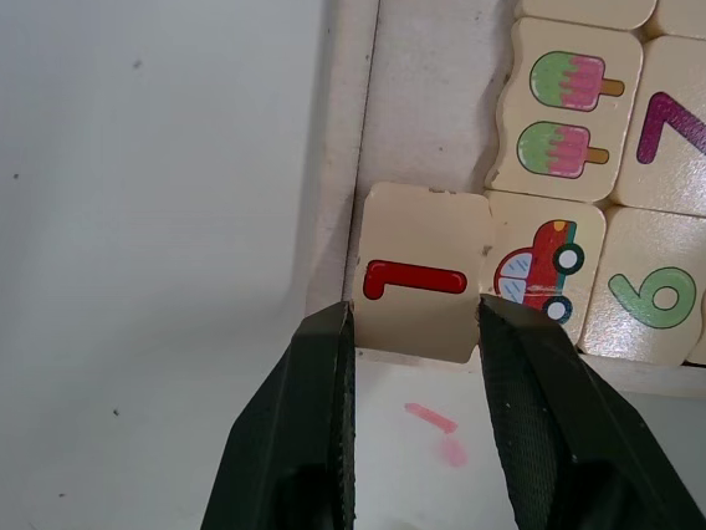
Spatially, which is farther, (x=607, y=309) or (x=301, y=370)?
(x=607, y=309)

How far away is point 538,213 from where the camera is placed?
0.108m

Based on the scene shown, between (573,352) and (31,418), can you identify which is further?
(31,418)

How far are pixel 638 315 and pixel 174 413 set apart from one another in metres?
0.115

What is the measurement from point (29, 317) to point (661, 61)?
0.506 feet

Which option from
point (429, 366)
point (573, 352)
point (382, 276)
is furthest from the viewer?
point (429, 366)

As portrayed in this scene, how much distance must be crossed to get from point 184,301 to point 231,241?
19mm

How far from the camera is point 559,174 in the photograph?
4.16 inches

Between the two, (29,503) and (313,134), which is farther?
(29,503)

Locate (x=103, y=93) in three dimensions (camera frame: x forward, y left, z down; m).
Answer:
(0.107, 0.054, -0.037)

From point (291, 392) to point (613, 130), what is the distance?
87 millimetres

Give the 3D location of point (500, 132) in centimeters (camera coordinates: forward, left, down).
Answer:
(10.4, -3.2, -2.9)

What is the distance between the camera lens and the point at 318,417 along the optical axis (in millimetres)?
66

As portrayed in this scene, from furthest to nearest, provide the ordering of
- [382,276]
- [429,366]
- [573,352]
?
[429,366] > [382,276] > [573,352]

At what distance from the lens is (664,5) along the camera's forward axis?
9.7cm

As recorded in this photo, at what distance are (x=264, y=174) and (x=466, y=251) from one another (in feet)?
0.156

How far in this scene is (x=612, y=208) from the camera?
0.109 m

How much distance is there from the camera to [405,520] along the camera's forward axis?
131 mm

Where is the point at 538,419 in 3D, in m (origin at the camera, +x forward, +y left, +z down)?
(0.066, -0.025, 0.021)

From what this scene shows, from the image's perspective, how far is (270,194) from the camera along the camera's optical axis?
0.111 meters

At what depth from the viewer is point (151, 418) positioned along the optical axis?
12.4 cm

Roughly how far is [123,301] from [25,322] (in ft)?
0.081

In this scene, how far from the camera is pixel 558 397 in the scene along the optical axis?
0.214 feet
